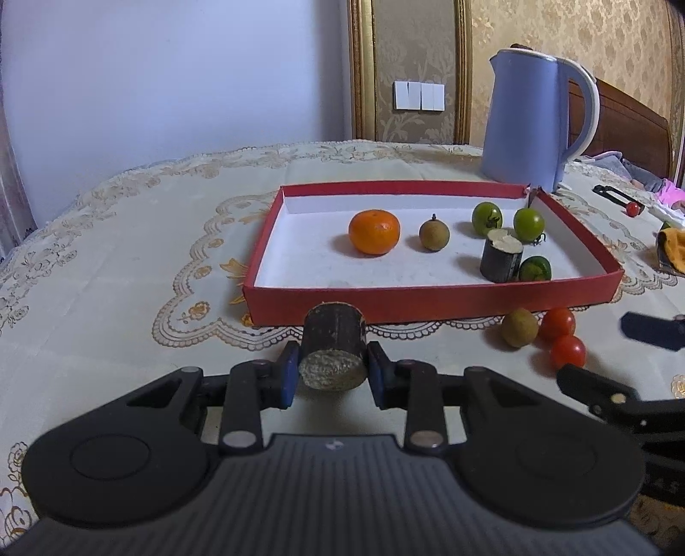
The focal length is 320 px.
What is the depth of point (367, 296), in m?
0.194
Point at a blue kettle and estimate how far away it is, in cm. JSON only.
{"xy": [531, 123], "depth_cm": 37.9}
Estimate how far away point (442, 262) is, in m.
0.268
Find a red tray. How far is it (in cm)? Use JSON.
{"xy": [427, 297], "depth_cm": 19.5}
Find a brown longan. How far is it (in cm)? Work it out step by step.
Position in the image: (435, 235)
Opposite edges: (422, 223), (445, 246)
Size in pixels = √((445 - 422)² + (246 - 223)²) = 33 px
True size ≈ 2.9 cm
Depth = focal length · true size / size in pixels = 320 · 2.9 / 33 = 28.1 cm
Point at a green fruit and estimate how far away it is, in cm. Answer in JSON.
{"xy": [534, 269], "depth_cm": 21.8}
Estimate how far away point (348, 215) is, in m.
0.345
